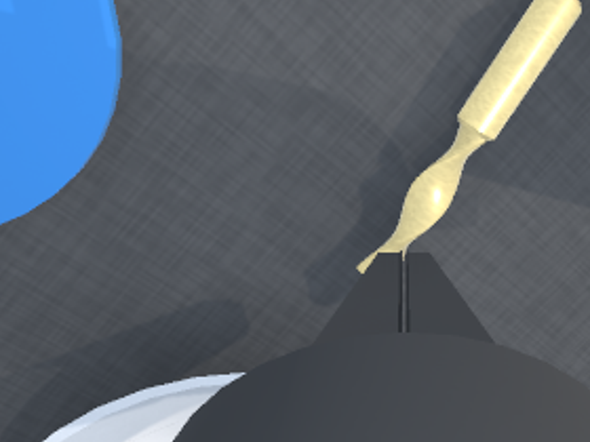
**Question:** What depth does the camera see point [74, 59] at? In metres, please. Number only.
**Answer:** 0.143

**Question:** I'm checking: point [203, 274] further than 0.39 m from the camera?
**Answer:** no

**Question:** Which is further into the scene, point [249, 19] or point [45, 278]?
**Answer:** point [45, 278]

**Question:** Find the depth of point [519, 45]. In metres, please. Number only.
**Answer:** 0.132

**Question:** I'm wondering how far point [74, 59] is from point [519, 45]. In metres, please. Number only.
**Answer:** 0.104

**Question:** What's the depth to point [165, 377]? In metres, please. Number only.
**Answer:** 0.182

